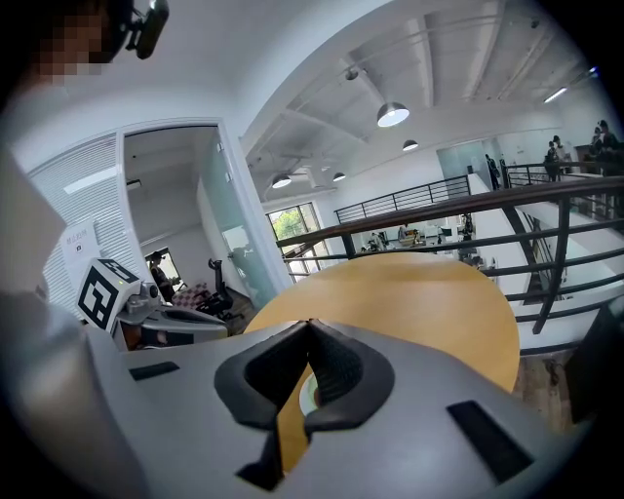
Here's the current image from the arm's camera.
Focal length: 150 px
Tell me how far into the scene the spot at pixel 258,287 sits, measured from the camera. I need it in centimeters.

About 167.7 cm.

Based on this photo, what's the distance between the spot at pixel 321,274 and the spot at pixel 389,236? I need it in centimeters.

About 678.6 cm.

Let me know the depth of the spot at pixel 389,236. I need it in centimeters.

About 657.3 cm.

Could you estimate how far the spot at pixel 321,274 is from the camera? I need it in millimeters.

About 911 mm.

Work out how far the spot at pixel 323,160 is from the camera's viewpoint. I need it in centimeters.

About 564.0 cm.

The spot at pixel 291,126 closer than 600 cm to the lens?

Yep.

